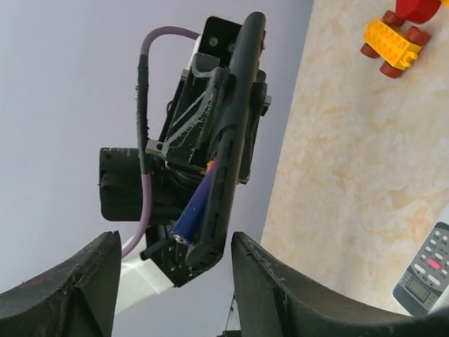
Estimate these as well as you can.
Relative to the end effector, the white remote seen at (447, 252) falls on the right.
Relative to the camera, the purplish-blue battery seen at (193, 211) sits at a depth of 15 cm.
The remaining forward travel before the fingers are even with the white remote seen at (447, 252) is 9 cm.
